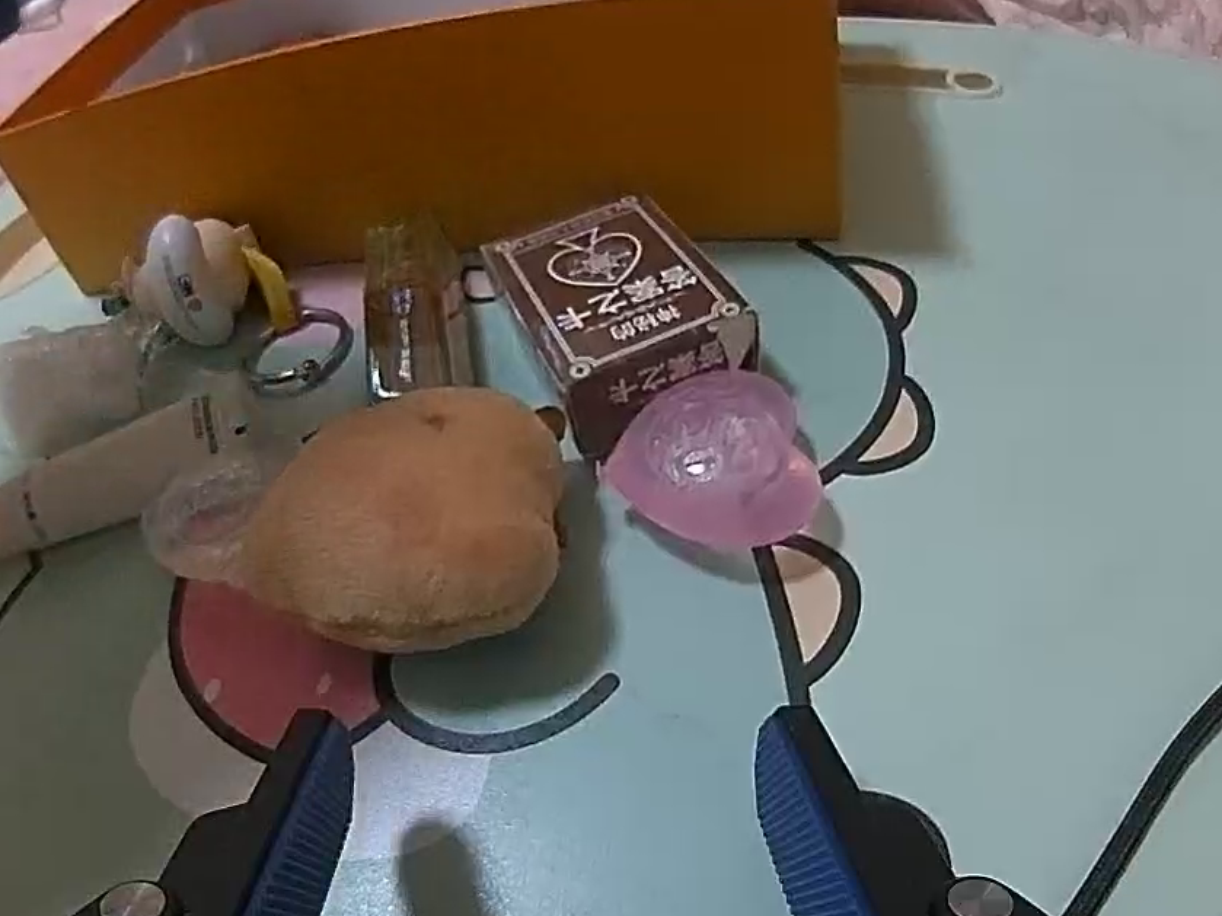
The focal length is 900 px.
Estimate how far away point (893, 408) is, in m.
0.167
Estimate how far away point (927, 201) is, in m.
0.206
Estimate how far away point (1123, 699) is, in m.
0.120
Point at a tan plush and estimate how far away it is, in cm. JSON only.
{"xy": [404, 533], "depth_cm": 13.2}
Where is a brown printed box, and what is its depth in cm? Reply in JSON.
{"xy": [622, 309], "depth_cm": 16.8}
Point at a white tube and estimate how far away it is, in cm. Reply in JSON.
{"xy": [96, 487], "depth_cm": 18.5}
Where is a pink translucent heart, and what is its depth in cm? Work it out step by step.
Pixel: (711, 460)
Endpoints: (623, 499), (795, 438)
Apparent size = sqrt((795 - 623)**2 + (499 - 438)**2) = 182 px
Physical size ~ 3.1 cm
Distance = focal length * physical size / apparent size = 900 * 3.1 / 182 = 15.3 cm
